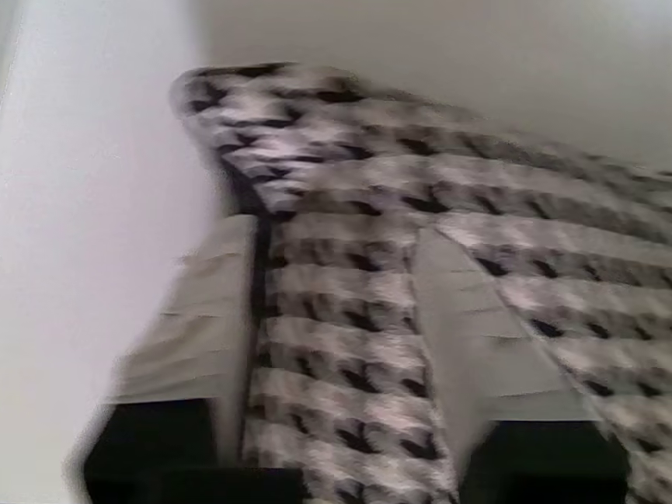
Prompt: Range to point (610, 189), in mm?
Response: 251 mm

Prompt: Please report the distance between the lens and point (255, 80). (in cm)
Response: 21.5 cm

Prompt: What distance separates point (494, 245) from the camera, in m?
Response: 0.220 m

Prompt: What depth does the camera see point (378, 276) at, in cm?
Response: 21.1 cm

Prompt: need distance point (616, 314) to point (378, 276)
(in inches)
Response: 4.3 in

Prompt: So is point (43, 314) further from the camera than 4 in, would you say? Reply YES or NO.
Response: YES

